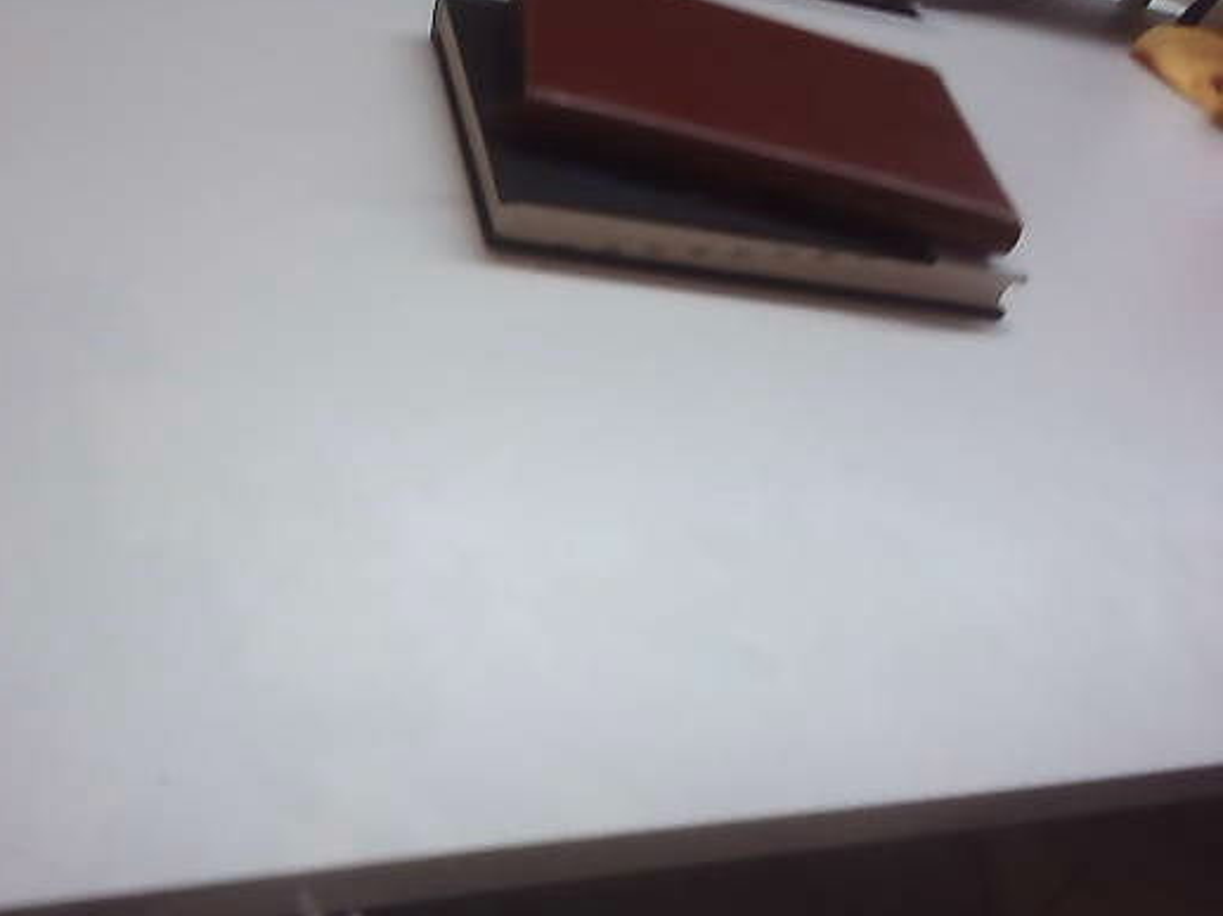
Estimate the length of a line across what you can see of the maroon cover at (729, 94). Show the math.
Real span ≈ 21.5 cm
Edge pixels: (523, 40), (987, 163)
Apparent span = √((987 - 523)² + (163 - 40)²) = 480 px
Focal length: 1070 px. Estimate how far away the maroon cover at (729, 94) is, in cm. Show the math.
Distance = focal length · real span / apparent span = 1070 · 21.5 / 480 = 47.9 cm
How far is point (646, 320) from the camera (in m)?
0.409
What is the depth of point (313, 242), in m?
0.385
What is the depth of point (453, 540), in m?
0.307
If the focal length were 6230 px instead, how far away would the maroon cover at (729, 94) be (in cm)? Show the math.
Distance = focal length · real span / apparent span = 6230 · 21.5 / 480 = 279.1 cm
